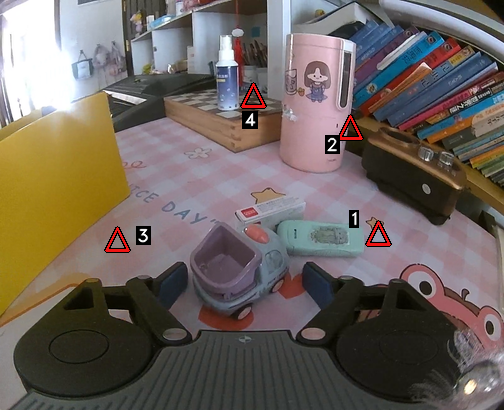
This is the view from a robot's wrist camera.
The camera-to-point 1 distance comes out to 19.0 cm.
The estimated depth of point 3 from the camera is 19.0 cm.
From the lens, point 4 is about 42.3 cm away.
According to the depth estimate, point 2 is 32.9 cm from the camera.
